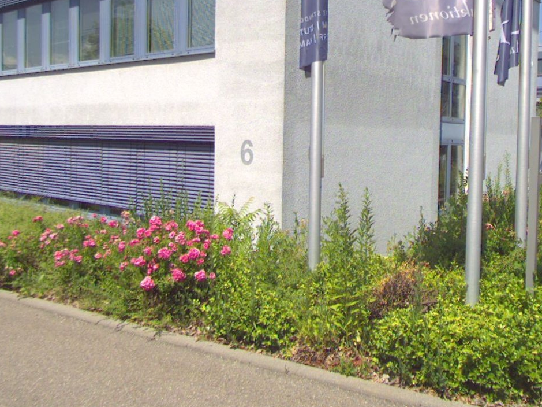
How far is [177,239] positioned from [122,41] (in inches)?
335

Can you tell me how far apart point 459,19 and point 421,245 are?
10.4ft

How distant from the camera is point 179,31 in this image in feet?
35.1

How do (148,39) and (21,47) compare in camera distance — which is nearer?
(148,39)

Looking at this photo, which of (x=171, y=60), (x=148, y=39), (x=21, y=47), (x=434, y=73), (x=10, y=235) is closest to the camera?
(x=10, y=235)

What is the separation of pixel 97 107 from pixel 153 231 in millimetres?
7461

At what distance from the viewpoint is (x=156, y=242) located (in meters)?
5.41

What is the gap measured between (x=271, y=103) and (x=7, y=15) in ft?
31.9

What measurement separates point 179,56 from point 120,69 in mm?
1827

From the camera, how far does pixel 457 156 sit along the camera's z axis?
1500cm

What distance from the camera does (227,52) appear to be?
31.7ft

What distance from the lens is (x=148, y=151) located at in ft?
37.6

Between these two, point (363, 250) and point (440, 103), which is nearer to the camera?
point (363, 250)

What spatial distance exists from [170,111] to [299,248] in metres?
3.61

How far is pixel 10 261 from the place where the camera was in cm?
675

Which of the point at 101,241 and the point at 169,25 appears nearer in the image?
the point at 101,241

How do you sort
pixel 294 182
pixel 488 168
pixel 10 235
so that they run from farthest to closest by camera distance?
pixel 294 182, pixel 10 235, pixel 488 168

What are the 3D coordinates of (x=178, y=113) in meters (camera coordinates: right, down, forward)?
(-1.70, -1.61, 10.66)

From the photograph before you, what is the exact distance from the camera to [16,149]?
49.5 feet

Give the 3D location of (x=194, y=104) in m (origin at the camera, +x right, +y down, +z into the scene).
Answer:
(-1.35, -1.72, 10.35)

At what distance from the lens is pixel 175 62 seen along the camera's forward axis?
10593 millimetres

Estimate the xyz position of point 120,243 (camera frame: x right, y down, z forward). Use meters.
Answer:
(-1.78, 0.45, 7.04)

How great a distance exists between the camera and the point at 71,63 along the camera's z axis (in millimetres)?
13108
